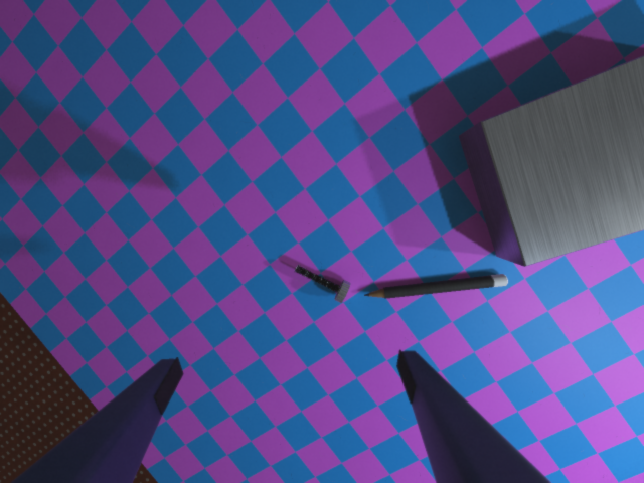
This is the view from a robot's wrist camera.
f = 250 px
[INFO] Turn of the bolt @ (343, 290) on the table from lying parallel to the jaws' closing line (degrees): 26
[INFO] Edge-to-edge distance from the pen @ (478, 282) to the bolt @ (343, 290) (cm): 1.5
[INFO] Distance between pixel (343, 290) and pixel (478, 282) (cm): 10.9
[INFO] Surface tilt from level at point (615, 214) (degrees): 0
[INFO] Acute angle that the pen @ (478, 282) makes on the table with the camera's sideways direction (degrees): 9
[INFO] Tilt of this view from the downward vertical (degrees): 11
